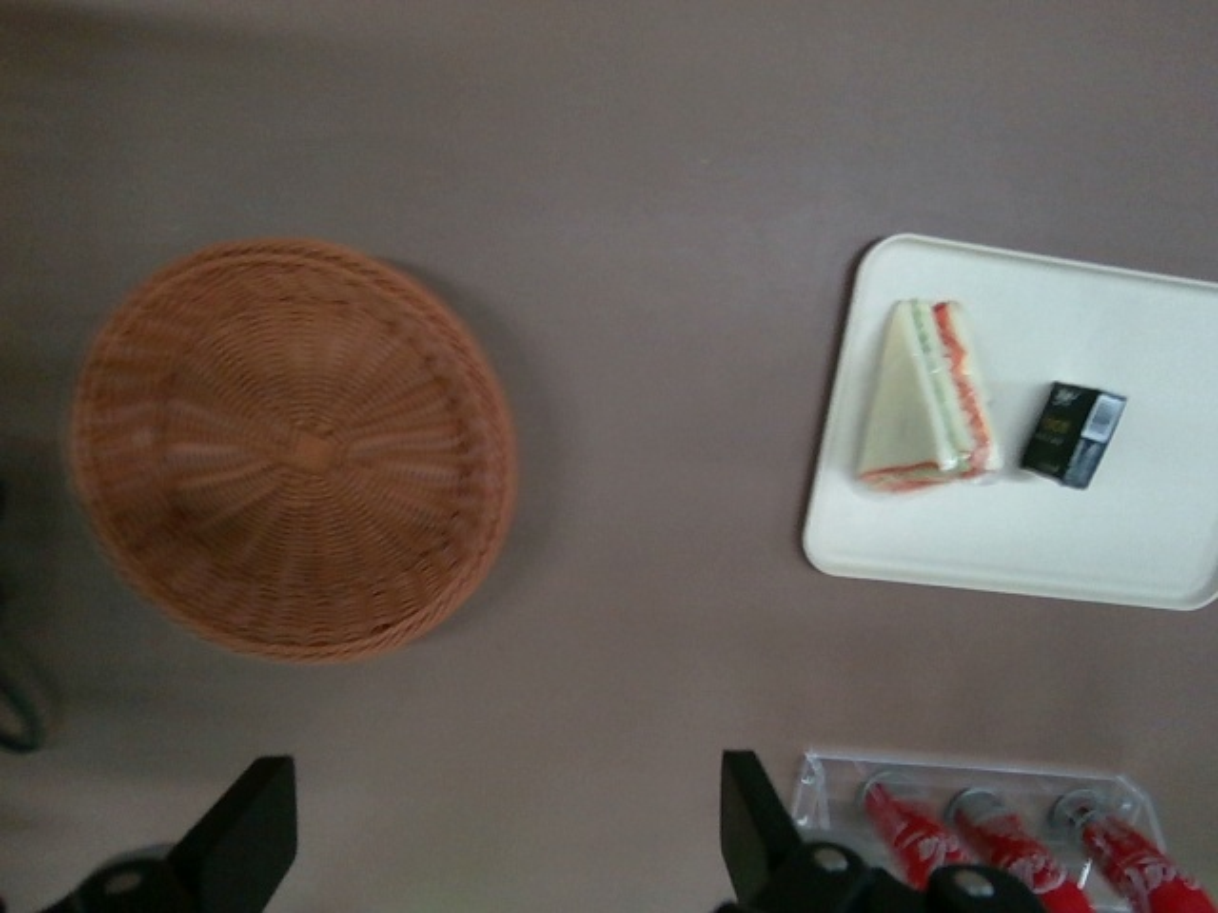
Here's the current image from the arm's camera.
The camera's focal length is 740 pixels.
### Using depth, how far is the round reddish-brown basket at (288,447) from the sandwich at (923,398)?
about 0.466m

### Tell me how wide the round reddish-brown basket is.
about 0.296m

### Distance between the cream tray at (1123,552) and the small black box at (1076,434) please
about 0.150m

